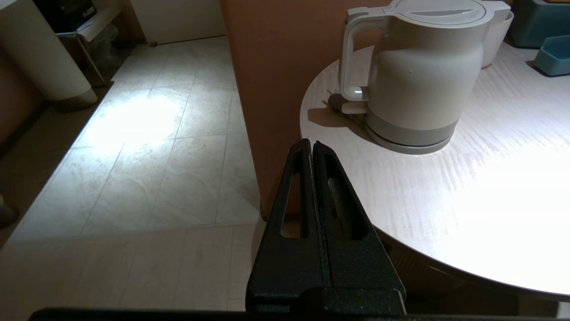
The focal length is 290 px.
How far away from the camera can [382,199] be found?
15.11 inches

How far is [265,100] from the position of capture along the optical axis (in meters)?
0.81

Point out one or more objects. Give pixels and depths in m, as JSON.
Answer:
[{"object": "white kettle", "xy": [423, 76], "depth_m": 0.358}]

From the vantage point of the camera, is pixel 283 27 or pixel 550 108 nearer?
pixel 550 108

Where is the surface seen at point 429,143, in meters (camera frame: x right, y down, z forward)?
(0.215, -0.031, 0.428)

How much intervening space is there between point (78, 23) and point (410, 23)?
5.475 ft

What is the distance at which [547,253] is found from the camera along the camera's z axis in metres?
0.32

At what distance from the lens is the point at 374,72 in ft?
1.29

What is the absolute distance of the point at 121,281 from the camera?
1.11 m

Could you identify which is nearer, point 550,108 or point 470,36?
point 470,36

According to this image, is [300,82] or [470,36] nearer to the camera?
[470,36]

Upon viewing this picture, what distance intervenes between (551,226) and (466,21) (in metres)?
0.26

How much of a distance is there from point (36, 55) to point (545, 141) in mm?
1726

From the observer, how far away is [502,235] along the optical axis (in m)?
0.34

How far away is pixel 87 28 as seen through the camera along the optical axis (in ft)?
4.56

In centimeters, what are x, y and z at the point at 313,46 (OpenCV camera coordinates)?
(7.0, -29.2, 71.1)

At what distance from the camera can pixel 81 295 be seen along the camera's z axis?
1.09 meters
